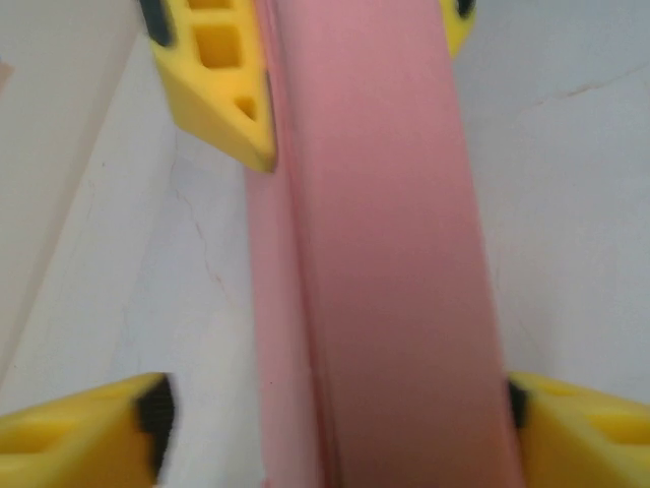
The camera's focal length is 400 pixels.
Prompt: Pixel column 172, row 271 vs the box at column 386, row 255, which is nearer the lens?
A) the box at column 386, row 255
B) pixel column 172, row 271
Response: A)

